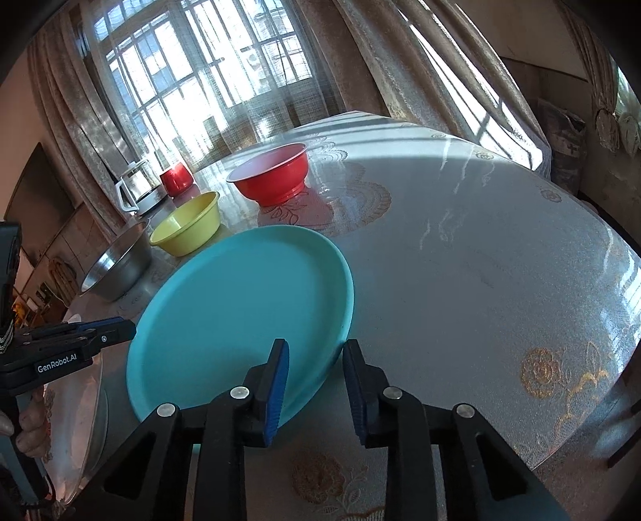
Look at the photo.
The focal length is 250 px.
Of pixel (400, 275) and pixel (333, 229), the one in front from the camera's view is pixel (400, 275).
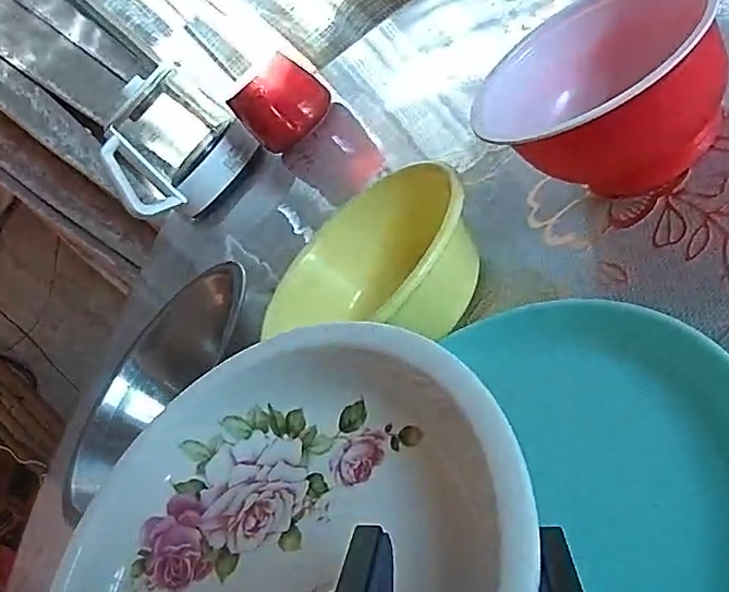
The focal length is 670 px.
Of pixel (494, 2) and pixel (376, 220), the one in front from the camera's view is pixel (376, 220).
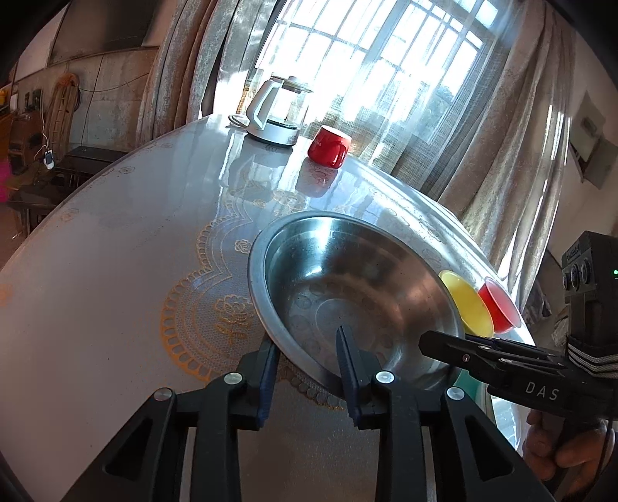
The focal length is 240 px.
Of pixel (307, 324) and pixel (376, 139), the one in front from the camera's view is pixel (307, 324).
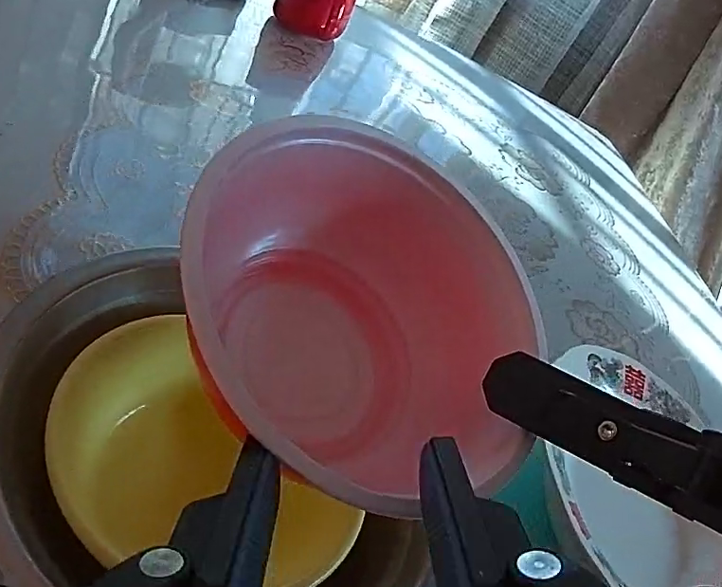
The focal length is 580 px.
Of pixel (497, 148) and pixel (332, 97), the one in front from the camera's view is pixel (332, 97).
